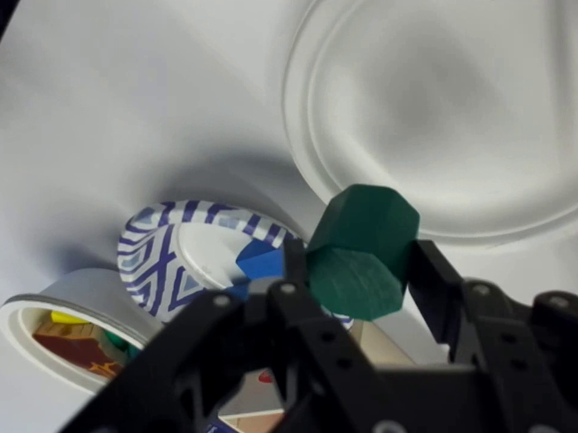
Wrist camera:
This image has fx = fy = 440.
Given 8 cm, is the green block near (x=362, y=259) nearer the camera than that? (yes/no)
No
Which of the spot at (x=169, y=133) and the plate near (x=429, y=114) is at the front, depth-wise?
The plate near (x=429, y=114) is in front.
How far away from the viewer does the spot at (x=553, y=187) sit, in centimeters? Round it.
Close to 20 cm.
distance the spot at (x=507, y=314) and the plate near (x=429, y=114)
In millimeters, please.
It comes to 108 mm.
